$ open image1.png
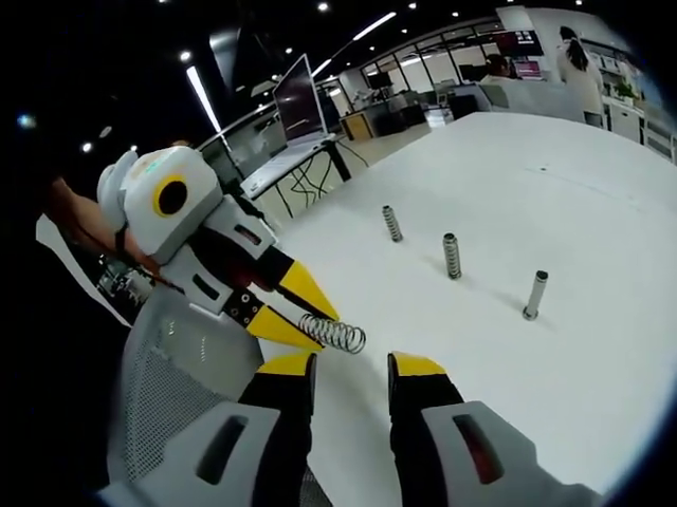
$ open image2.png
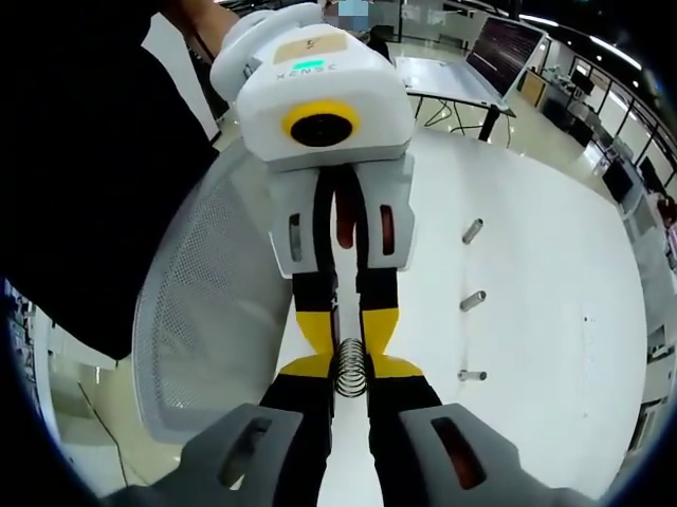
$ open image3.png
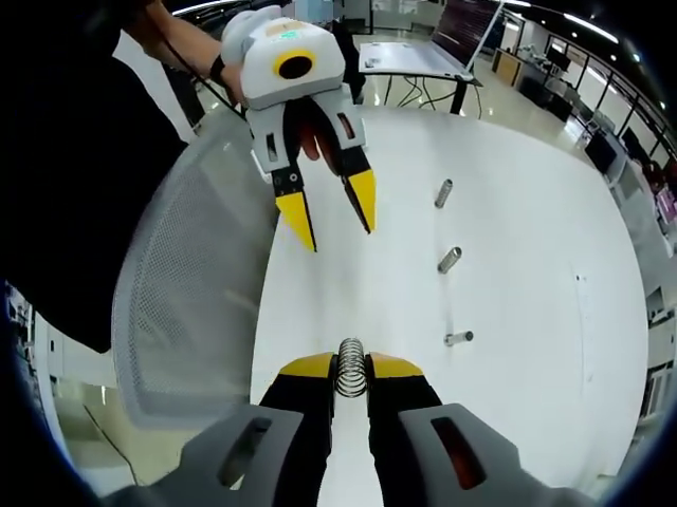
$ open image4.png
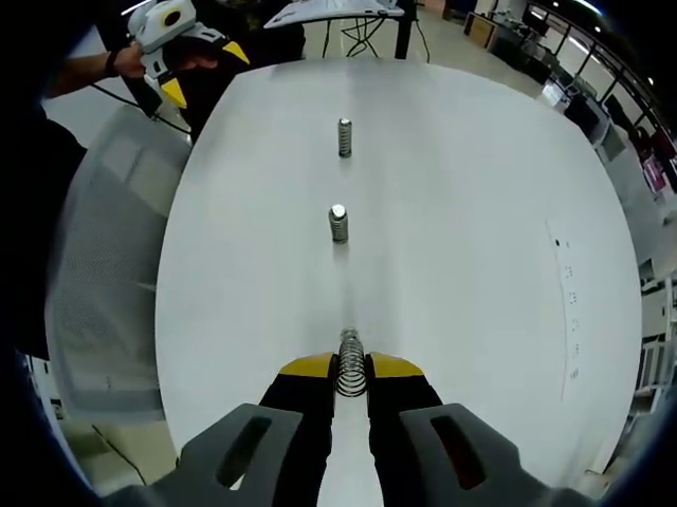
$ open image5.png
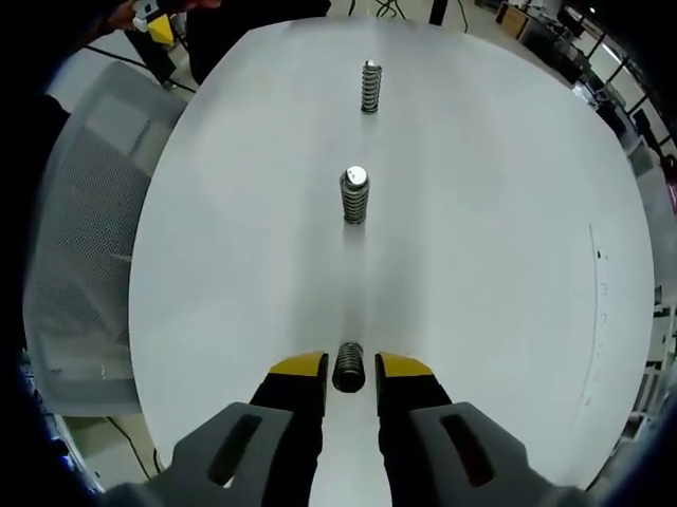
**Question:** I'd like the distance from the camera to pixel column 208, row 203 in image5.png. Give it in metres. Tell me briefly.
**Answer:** Estimated at 0.171 m.

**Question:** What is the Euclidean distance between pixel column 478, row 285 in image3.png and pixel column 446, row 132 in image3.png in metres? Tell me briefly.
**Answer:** Around 0.379 m, point to point.

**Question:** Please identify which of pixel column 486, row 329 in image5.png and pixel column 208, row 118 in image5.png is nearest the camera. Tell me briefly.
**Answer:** It's pixel column 486, row 329 in image5.png.

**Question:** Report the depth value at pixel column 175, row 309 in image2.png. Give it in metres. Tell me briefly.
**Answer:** Estimated at 0.204 m.

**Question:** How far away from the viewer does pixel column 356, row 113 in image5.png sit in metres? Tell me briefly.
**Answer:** Maybe 0.184 m.

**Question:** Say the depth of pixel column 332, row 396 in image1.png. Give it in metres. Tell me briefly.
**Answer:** Approximately 0.193 m.

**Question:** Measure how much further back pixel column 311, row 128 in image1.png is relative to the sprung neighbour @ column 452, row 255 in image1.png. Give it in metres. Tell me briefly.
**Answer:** 0.315 m.

